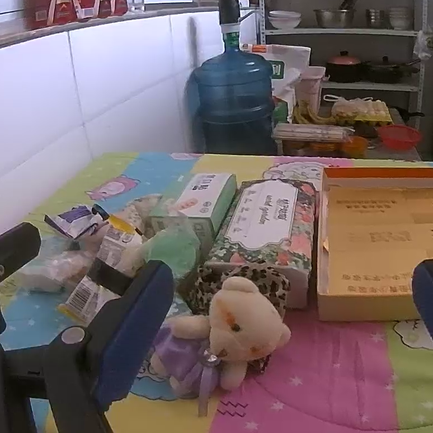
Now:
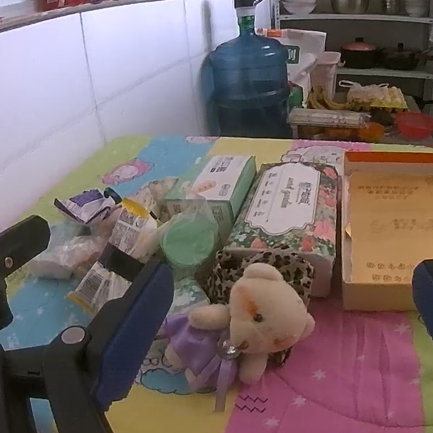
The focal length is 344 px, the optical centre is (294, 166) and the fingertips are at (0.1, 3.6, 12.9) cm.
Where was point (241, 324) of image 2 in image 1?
[220, 334]
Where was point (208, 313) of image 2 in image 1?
[190, 323]
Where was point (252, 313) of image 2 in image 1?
[230, 323]
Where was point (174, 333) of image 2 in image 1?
[159, 342]
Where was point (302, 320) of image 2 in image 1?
[278, 330]
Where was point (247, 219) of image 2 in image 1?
[227, 234]
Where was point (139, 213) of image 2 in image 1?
[124, 230]
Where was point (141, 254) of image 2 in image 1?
[127, 268]
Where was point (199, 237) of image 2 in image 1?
[181, 252]
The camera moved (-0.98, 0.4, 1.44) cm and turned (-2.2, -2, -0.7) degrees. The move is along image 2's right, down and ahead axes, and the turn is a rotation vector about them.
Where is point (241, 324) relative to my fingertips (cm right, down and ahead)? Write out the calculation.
Same point in image 1: (220, 334)
Lens distortion: too large to triangulate
Depth by eye ≈ 19.0 cm
Right of the camera ≈ -3.2 cm
Down from the camera ≈ 9.5 cm
From the fingertips = (right, down, depth) − fingertips = (-3.2, 9.5, 19.0) − (0.1, 3.6, 12.9) = (-3.3, 5.9, 6.1) cm
Between the fingers? no
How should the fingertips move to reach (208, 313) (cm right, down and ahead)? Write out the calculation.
Same point in image 1: (190, 323)
Lens distortion: too large to triangulate
Depth by eye ≈ 19.8 cm
Right of the camera ≈ -5.4 cm
Down from the camera ≈ 9.2 cm
From the fingertips = (right, down, depth) − fingertips = (-5.4, 9.2, 19.8) − (0.1, 3.6, 12.9) = (-5.5, 5.6, 6.9) cm
Between the fingers? no
